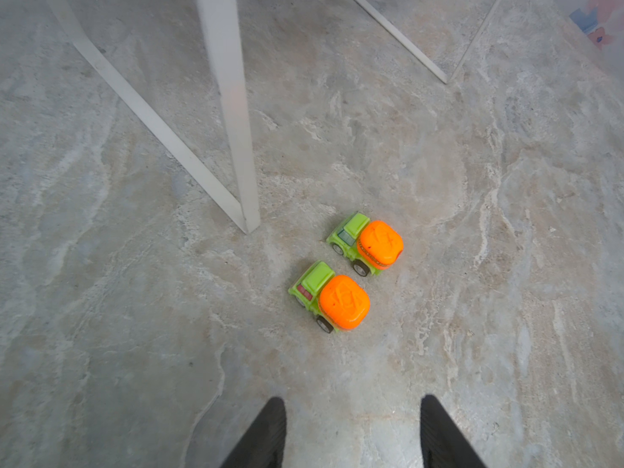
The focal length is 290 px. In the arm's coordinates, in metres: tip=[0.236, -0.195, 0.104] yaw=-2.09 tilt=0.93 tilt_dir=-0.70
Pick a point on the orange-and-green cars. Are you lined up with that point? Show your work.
Orange-and-green cars: pixel (343, 298)
Going straight down, the gripper lands at: (313, 403)
Error right in the picture ≈ 0.010 m
Error up in the picture ≈ 0.053 m
Picture right, in the arm's axes = (cos(yaw), sin(yaw)) = (cos(-2.09), sin(-2.09)) = (-0.496, -0.868)
Picture up, in the arm's axes = (-sin(yaw), cos(yaw)) = (0.868, -0.496)
Move = error right * picture right + error up * picture up = 0.010 * (-0.496, -0.868) + 0.053 * (0.868, -0.496) = (0.041, -0.035) m
Goal = tip + move = (0.236, -0.195) + (0.041, -0.035) = (0.277, -0.230) m
Length of the move = sqrt(0.041^2 + (-0.035)^2) = 0.054 m
Lined up (within 0.02 m)? 0.054 >= 0.02, so no
